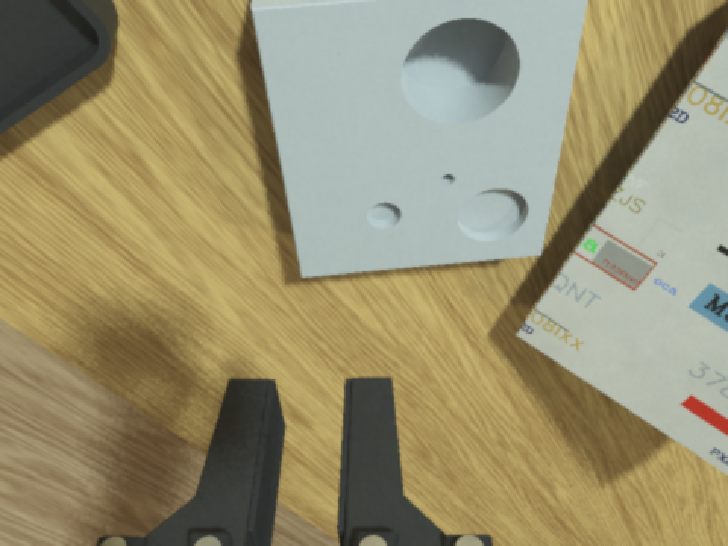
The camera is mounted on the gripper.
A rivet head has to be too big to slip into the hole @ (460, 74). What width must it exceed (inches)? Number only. 1.5
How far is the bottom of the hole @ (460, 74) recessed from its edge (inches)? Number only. 0.8
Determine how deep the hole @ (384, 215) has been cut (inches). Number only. 0.2
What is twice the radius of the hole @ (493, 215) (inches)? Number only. 1.1
